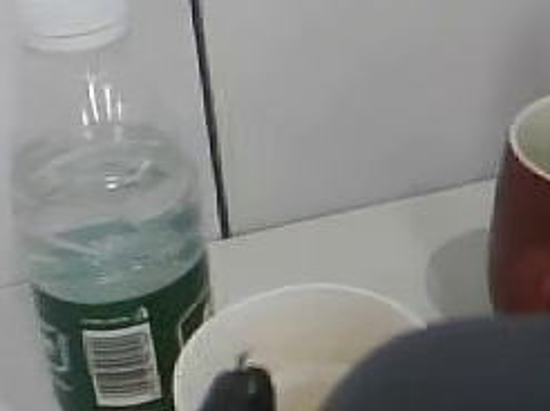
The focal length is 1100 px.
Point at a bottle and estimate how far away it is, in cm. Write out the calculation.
Position in the image: (101, 184)
Opposite edges: (18, 230), (200, 210)
Span in pixels = √((200 - 18)² + (230 - 210)²) = 183 px
Physical span ≈ 5.6 cm
Depth = focal length · physical span / span in pixels = 1100 · 5.6 / 183 = 33.7 cm
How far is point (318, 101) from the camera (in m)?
0.48
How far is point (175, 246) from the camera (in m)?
0.34
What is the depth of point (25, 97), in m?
0.44
